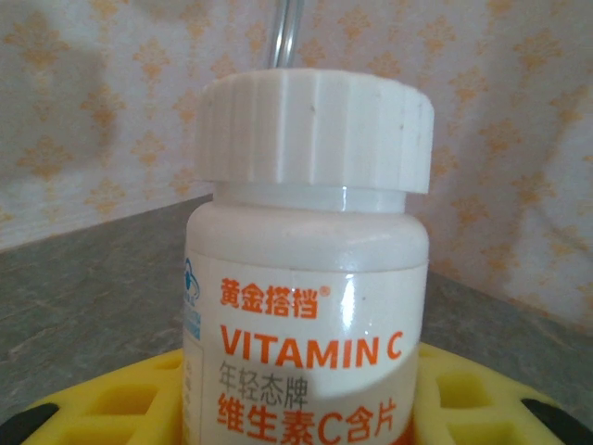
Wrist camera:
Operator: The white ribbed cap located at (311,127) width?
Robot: Around 1.4 cm
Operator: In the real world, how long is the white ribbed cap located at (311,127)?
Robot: Around 3.6 cm
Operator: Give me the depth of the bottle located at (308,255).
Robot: Around 4.6 cm
